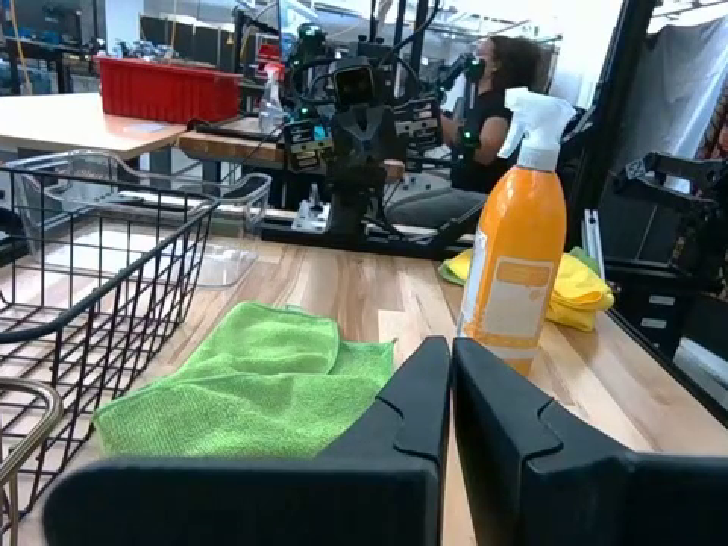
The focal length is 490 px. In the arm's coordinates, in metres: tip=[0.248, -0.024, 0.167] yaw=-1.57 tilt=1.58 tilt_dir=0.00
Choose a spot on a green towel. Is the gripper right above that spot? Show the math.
Green towel: at (276, 384)
Where the gripper would land: below the image
Gap right in the image ~ -0.091 m
Gap up in the image ~ 0.224 m
Image right, in the arm's axes = (cos(yaw), sin(yaw)) = (cos(-1.57), sin(-1.57)) = (0.001, -1.000)
Image up, in the arm's axes = (-sin(yaw), cos(yaw)) = (1.000, 0.001)
Move = gap right * image right + gap up * image up = -0.091 * (0.001, -1.000) + 0.224 * (1.000, 0.001) = (0.224, 0.091) m
Goal = tip + move = (0.248, -0.024) + (0.224, 0.091) = (0.472, 0.067) m
Distance to move = sqrt(0.224**2 + 0.091**2) = 0.242 m
Lined up (within 0.02 m)? 0.242 >= 0.02, so no
